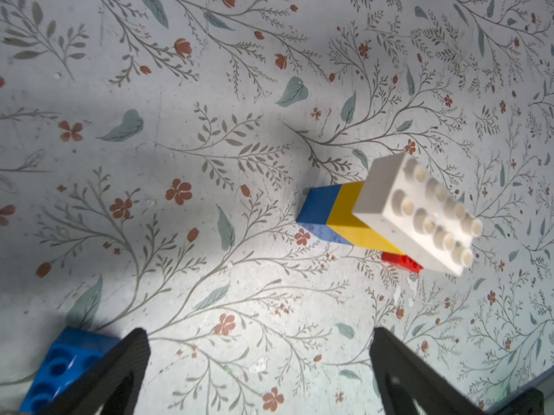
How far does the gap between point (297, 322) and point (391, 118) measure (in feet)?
0.692

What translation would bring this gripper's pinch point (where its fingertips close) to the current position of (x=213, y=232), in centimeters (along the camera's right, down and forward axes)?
(-3.8, -3.4, 7.0)

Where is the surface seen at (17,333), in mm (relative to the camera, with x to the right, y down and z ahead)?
(-142, 64, 114)

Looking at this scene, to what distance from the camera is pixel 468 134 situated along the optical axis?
12.48 inches

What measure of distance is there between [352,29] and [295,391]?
309 millimetres

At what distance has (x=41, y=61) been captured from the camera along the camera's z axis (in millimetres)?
120

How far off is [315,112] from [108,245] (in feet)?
0.604

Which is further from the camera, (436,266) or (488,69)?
(488,69)

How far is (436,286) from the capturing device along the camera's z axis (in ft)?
0.929

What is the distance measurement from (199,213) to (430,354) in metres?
0.297

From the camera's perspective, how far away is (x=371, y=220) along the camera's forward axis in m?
0.116

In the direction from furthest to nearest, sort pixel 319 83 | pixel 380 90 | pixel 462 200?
pixel 462 200
pixel 380 90
pixel 319 83

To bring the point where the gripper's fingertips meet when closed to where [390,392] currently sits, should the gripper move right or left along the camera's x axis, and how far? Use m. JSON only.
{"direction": "right", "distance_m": 0.048}

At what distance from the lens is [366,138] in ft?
0.773

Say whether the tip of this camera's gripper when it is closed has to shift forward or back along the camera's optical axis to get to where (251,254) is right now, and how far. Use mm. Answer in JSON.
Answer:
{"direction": "forward", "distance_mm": 84}

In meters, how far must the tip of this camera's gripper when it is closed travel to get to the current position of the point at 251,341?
0.095

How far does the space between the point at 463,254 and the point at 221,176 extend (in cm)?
14.7

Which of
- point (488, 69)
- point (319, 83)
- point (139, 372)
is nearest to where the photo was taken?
point (139, 372)

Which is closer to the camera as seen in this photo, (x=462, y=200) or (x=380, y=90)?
(x=380, y=90)

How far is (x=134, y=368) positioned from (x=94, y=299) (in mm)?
77

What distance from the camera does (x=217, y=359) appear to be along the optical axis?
0.542 ft

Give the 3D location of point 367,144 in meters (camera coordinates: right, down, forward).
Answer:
(0.087, -0.058, 0.236)

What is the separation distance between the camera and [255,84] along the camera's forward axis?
0.595 ft

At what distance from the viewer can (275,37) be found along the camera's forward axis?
19.0cm

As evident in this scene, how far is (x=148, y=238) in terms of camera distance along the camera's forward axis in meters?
0.145

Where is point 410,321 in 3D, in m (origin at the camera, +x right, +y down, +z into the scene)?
(0.141, 0.114, 0.262)

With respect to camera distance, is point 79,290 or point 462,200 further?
point 462,200
